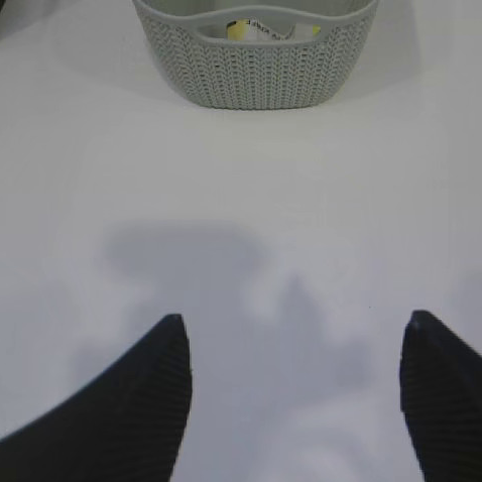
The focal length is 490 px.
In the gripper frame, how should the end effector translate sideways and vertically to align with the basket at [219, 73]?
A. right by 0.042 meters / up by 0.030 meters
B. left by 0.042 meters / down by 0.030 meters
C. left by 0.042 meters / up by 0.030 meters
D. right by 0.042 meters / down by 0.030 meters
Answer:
C. left by 0.042 meters / up by 0.030 meters
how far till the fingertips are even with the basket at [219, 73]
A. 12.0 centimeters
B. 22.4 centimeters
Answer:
B. 22.4 centimeters
